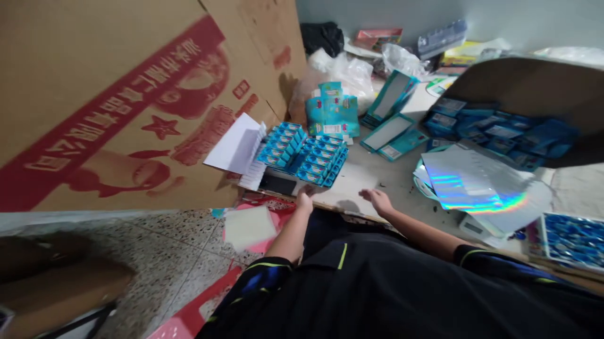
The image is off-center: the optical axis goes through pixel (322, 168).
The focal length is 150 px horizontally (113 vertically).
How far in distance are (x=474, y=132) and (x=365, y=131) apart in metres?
0.435

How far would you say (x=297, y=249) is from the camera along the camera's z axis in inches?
15.09

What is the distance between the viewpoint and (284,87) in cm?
64.8

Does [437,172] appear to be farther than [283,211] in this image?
No

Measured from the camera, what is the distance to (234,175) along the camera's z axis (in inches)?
23.77

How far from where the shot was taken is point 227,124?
45.7 centimetres

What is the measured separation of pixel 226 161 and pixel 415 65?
102.2 centimetres

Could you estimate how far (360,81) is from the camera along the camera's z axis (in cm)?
63.3

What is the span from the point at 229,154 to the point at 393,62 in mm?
910

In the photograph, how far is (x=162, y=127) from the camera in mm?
315

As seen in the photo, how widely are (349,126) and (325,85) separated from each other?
9.21 inches

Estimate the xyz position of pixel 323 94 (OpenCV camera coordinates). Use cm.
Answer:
(0.4, -41.1, 62.8)

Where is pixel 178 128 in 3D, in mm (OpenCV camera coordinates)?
(-336, -122, 350)

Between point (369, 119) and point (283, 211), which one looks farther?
point (283, 211)

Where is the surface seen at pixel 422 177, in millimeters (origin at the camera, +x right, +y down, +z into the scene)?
(343, 44, 514)

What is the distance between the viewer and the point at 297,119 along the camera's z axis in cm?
74.3

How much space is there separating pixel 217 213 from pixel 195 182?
0.854 m

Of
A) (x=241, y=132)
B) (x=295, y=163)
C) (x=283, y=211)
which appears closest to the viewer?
(x=241, y=132)

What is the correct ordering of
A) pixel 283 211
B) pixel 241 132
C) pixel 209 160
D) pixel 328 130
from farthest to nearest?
pixel 283 211 → pixel 328 130 → pixel 241 132 → pixel 209 160

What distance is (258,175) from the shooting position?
2.002 ft

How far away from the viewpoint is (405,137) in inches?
25.87

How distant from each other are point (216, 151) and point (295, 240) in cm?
41.7

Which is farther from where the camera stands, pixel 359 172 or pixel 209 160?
pixel 359 172
